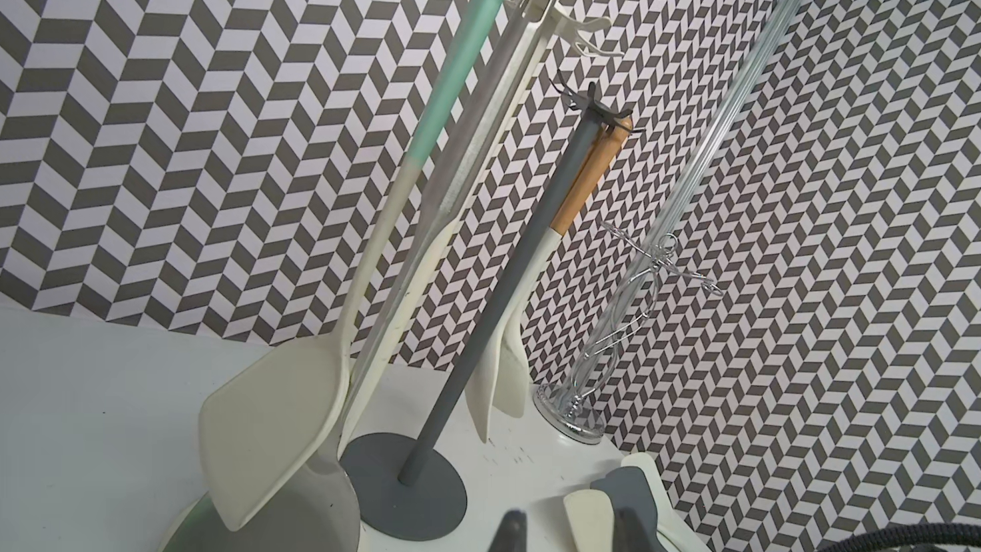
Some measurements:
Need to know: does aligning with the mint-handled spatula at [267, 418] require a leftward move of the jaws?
yes
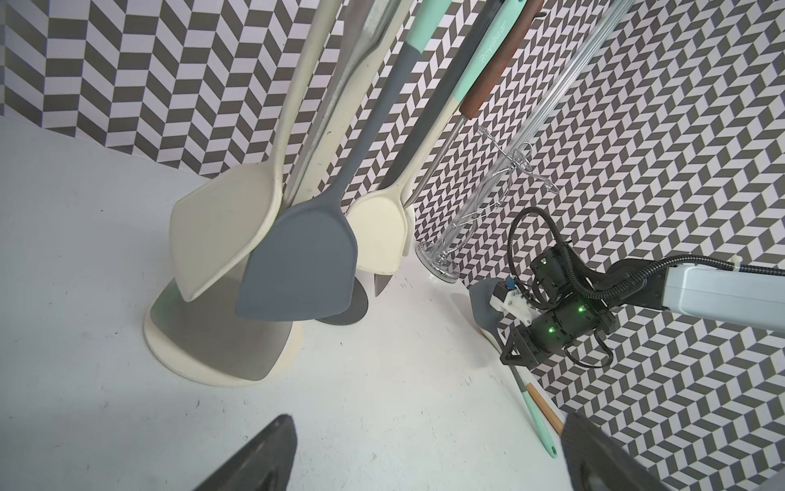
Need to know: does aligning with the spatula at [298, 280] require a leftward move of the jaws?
yes
